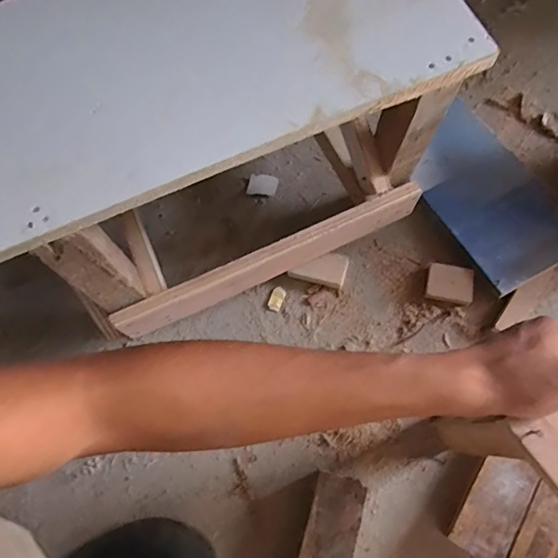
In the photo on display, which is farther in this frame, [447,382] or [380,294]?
[380,294]

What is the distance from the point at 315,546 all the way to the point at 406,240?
36.9 cm

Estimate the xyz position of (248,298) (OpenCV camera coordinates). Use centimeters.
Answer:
(-3.8, 2.5, 58.4)

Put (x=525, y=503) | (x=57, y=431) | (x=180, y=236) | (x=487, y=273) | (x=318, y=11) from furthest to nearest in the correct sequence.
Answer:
(x=180, y=236) > (x=487, y=273) > (x=525, y=503) > (x=318, y=11) > (x=57, y=431)

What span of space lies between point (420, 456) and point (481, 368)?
24.3 cm

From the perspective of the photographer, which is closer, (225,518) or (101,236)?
(101,236)

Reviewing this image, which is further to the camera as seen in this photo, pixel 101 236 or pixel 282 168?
pixel 282 168

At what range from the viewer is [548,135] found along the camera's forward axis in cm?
64.4

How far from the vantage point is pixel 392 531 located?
488 mm

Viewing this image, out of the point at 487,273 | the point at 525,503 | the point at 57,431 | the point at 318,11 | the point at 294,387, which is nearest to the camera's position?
the point at 57,431

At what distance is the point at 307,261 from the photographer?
55.7cm

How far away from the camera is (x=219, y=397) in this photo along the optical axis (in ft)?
0.930

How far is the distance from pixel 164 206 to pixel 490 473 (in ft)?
1.649

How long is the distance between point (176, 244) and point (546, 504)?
0.510 metres

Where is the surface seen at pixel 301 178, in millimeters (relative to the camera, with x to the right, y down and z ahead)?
(32, -140, 644)

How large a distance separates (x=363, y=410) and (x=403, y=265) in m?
0.321

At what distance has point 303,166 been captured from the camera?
0.651 metres

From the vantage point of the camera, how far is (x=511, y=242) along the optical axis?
0.558 metres

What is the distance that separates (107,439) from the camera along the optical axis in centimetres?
27.0

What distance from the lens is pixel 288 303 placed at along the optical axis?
0.580m

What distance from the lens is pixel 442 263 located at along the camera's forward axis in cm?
57.4

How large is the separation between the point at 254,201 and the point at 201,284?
0.615ft

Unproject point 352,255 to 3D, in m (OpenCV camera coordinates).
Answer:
(0.095, -0.030, 0.598)
